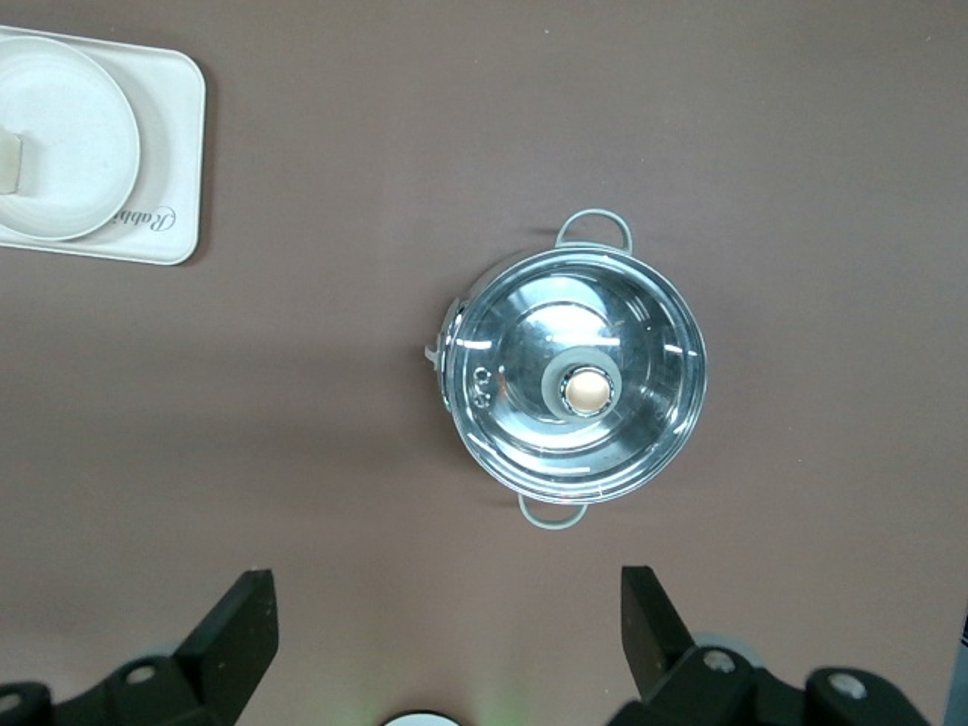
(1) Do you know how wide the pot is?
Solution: 9.4 inches
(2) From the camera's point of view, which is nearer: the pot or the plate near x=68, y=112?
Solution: the pot
